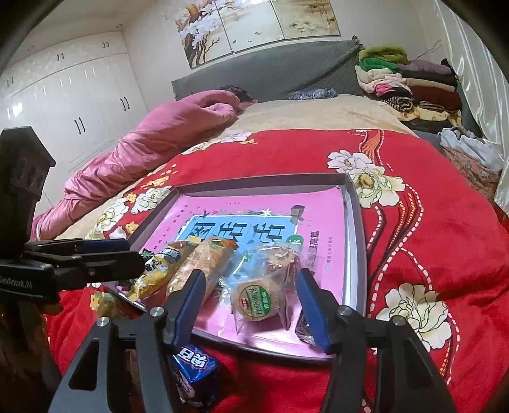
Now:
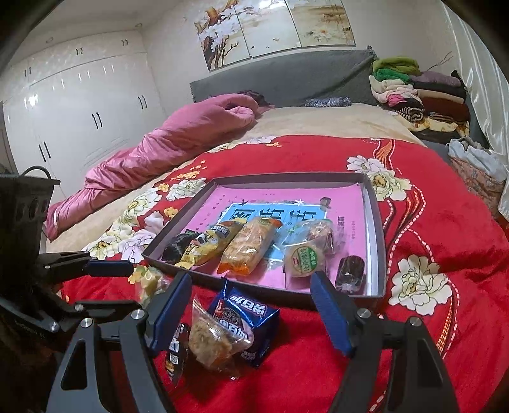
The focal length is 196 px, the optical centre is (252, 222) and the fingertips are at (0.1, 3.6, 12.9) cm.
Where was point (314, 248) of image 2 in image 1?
[267, 287]
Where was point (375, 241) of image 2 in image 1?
[356, 267]
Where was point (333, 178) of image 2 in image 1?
[310, 181]
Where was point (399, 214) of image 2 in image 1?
[389, 225]
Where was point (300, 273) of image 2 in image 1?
[251, 316]
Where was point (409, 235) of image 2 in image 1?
[402, 257]
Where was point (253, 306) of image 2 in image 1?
[192, 356]
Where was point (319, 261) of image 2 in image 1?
[273, 305]
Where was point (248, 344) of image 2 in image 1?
[190, 395]
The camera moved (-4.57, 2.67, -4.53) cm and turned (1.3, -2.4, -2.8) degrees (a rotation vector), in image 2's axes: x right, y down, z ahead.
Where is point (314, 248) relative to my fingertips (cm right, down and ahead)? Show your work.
Same point in image 1: (267, 287)
Lens distortion: small
Corrected for the turn = (267, 287) rotated by (-1.3, 2.4, 2.8) degrees = (272, 293)
Parallax in y = 293 − 248 = 45 px
Pixels from centre = 293 − 222 = 71 px
Depth = (focal length × move down − pixels from centre × move ahead) / parallax = (196 × 2.67 − 71 × (-4.53)) / 45 = (523.32 − (-321.63)) / 45 = 844.95 / 45 = 18.8 cm
Right of the camera ≈ 6.2 cm
Down from the camera ≈ 2.6 cm
Offset = (right, down, depth) − fingertips = (6.2, 2.6, 18.8) − (0.1, 3.6, 12.9) = (6.1, -1.0, 5.9) cm
Between the fingers? no
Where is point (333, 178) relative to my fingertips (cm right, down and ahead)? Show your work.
Same point in image 1: (310, 181)
Lens distortion: too large to triangulate
Estimated depth ≈ 30.9 cm
Right of the camera ≈ 14.0 cm
Down from the camera ≈ -7.5 cm
Offset = (right, down, depth) − fingertips = (14.0, -7.5, 30.9) − (0.1, 3.6, 12.9) = (13.9, -11.1, 18.0) cm
Between the fingers? no
